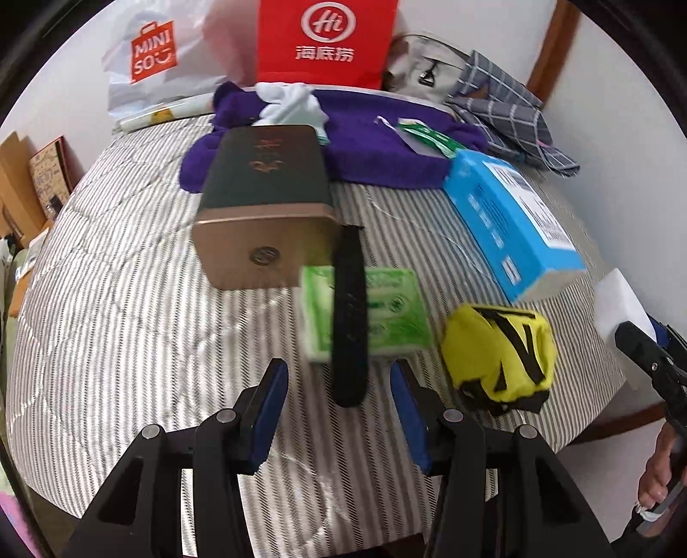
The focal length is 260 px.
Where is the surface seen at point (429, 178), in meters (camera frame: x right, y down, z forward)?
(0.096, -0.127, 0.248)

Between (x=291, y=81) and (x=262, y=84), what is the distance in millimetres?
124

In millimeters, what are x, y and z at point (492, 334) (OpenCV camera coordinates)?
(96, 23, 145)

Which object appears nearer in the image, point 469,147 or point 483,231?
point 483,231

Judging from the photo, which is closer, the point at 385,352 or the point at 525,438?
the point at 525,438

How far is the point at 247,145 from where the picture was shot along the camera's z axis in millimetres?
155

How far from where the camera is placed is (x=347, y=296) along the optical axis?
0.150 metres

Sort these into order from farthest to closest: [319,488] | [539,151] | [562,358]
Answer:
[539,151] → [562,358] → [319,488]

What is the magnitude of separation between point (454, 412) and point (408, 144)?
0.311m

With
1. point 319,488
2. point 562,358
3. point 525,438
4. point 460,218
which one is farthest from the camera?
point 460,218

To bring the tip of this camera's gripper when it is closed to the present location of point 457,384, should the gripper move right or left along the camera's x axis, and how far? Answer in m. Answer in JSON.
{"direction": "right", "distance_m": 0.075}

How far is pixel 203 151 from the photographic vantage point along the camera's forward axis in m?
0.188

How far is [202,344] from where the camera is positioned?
14.8cm

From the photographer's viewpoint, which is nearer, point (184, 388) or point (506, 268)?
point (184, 388)

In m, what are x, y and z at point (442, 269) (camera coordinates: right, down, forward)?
(0.086, -0.024, 0.206)

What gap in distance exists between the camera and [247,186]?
13.0cm

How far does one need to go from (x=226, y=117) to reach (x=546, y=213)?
37.2 centimetres

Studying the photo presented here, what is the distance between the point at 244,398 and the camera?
86 mm

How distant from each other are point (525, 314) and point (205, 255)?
234 mm

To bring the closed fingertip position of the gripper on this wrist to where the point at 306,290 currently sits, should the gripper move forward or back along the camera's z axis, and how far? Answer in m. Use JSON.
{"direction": "forward", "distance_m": 0.019}

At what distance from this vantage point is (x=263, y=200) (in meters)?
0.126

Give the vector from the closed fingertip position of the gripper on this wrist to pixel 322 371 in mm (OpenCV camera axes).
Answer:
(-10, 9, 22)

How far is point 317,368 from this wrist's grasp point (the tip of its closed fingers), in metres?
0.026

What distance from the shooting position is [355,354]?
13.4 centimetres

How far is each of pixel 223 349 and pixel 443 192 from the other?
0.271 m

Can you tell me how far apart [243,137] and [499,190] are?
0.708 ft

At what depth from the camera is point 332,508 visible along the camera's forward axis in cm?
11.2
